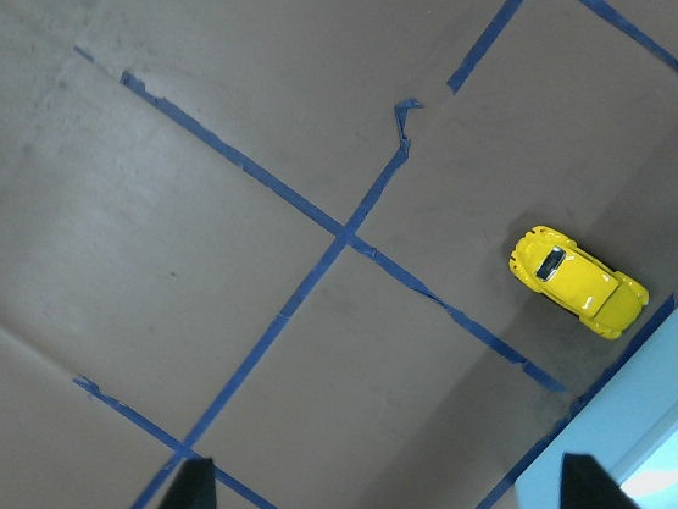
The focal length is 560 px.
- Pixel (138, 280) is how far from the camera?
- 46.8 centimetres
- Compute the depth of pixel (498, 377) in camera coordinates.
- 46.1 centimetres
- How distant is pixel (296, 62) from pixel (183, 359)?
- 25.9 centimetres
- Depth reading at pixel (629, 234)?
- 43.0 centimetres
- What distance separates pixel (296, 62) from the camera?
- 42.2 centimetres
